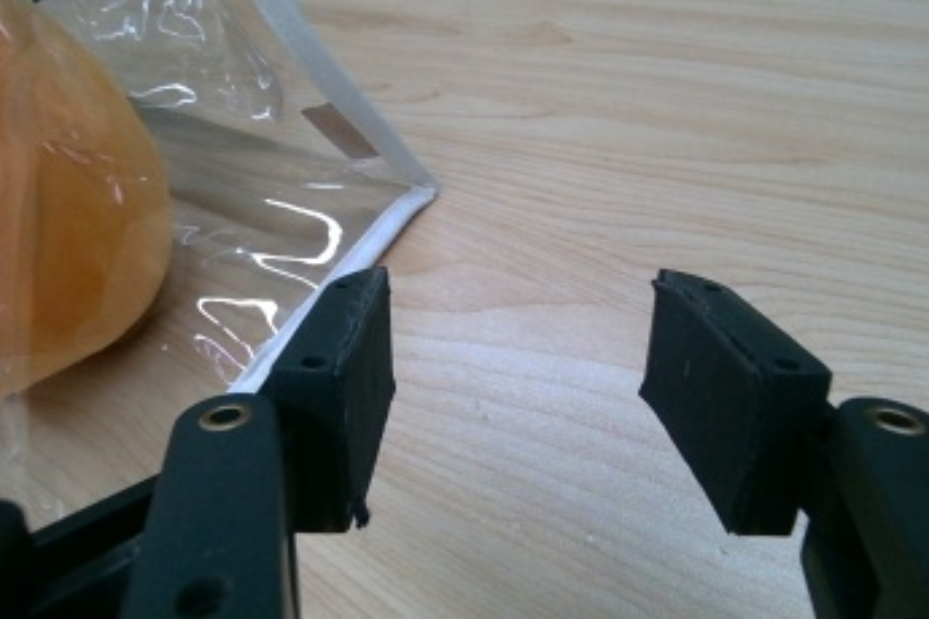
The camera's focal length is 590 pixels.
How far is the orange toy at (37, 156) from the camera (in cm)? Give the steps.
Actual span ≈ 11.5 cm
Endpoints: (37, 12), (37, 380)
Span in pixels = 380 - 12 = 368 px
Depth = focal length · actual span / span in pixels = 590 · 11.5 / 368 = 18.4 cm
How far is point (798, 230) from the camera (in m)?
0.21
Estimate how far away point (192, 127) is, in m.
0.33
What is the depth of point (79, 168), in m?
0.18
